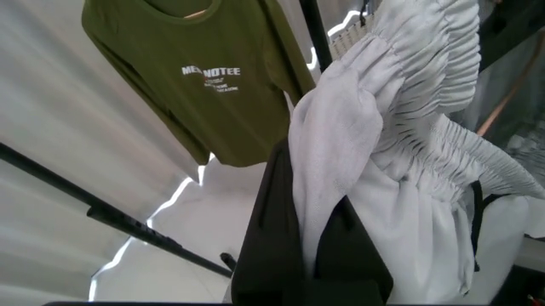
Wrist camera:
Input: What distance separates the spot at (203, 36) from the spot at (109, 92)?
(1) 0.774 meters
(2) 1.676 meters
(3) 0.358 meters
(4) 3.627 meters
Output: 1
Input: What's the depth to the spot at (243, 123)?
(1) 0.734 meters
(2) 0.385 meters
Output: 1
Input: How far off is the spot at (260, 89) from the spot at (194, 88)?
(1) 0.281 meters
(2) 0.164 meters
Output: 2
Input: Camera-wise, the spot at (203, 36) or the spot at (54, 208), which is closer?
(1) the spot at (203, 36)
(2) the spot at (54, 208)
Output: 1
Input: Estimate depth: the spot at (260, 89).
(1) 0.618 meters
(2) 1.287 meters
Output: 1
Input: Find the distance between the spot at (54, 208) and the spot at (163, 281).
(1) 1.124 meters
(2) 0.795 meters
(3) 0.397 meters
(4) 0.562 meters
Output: 4
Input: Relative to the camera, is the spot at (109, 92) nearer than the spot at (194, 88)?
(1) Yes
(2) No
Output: 2
